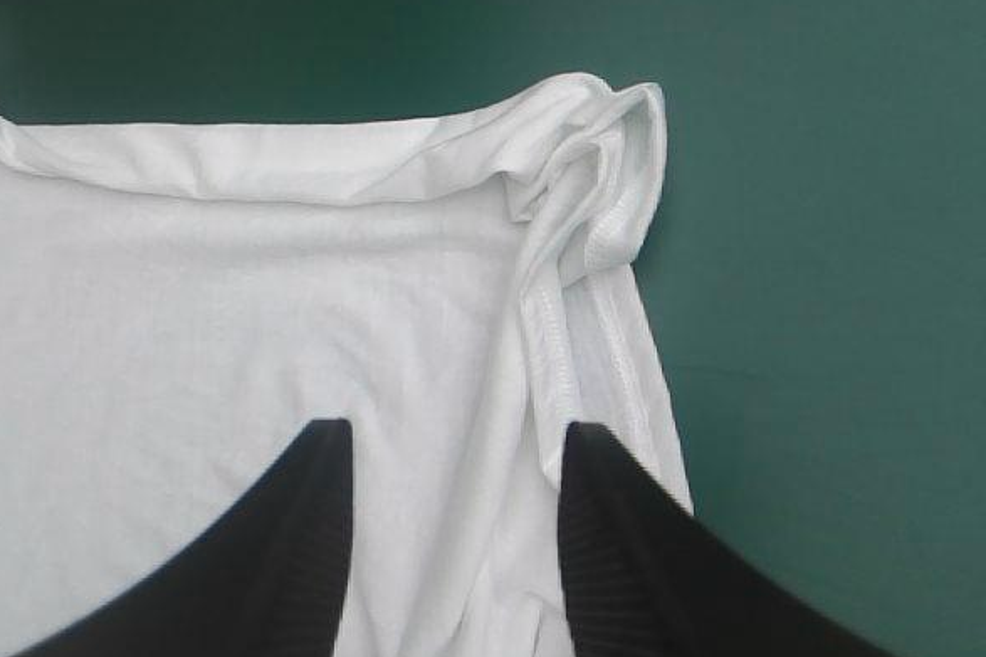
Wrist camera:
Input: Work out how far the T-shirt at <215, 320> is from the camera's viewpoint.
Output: roughly 387 mm
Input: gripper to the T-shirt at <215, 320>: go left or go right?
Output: left
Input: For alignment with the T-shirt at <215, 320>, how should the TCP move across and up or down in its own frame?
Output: left: 109 mm, then down: 89 mm
